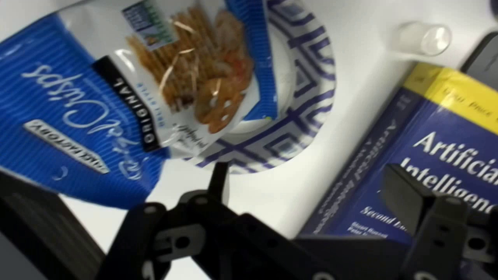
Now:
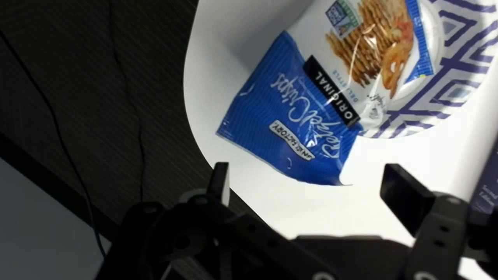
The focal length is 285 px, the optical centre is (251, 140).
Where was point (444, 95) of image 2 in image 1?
[276, 146]
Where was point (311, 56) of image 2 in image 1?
[105, 57]
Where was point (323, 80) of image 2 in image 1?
[125, 89]
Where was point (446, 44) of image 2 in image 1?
[295, 95]
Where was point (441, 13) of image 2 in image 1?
[296, 62]
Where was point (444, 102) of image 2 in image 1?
[274, 152]
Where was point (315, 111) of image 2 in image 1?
[116, 121]
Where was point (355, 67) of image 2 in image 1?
[167, 88]
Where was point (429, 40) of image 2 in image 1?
[280, 84]
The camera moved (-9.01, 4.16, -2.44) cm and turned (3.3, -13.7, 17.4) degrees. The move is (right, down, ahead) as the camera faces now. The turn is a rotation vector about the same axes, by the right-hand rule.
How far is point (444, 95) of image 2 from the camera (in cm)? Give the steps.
Same point in image 1: (276, 146)
Lens distortion: small
Corrected for the turn = (276, 146) rotated by (-3.3, 13.7, -17.4) degrees = (350, 144)
Disparity in x = 350 − 444 = -94 px
Pixels from centre = 350 − 251 = 99 px
Depth = (focal length × move right − pixels from centre × move ahead) ÷ disparity = (285 × (-9.01) − 99 × (-2.44)) ÷ (-94) = (-2567.85 − (-241.56)) ÷ (-94) = -2326.29 ÷ (-94) = 24.7 cm
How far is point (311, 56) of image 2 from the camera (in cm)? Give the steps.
Same point in image 1: (105, 57)
Lens distortion: small
Corrected for the turn = (105, 57) rotated by (-3.3, 13.7, -17.4) degrees = (170, 114)
Disparity in x = 170 − 311 = -141 px
Pixels from centre = 170 − 251 = -81 px
Depth = (focal length × move right − pixels from centre × move ahead) ÷ disparity = (285 × (-9.01) − (-81) × (-2.44)) ÷ (-141) = (-2567.85 − 197.64) ÷ (-141) = -2765.49 ÷ (-141) = 19.6 cm
